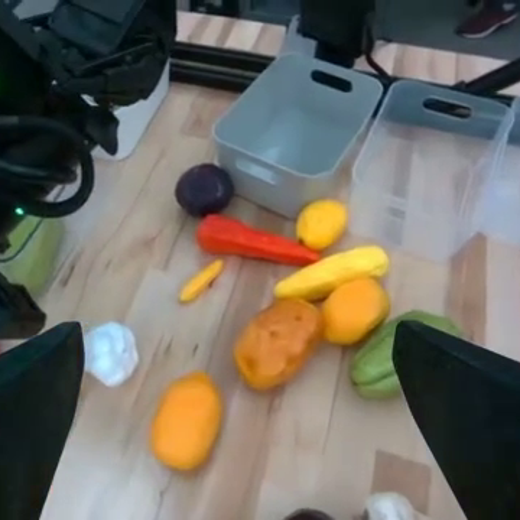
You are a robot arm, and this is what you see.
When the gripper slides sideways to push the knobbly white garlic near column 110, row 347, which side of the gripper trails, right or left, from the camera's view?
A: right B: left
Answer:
A
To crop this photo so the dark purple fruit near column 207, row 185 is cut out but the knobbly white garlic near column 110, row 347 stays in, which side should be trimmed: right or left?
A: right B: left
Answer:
A
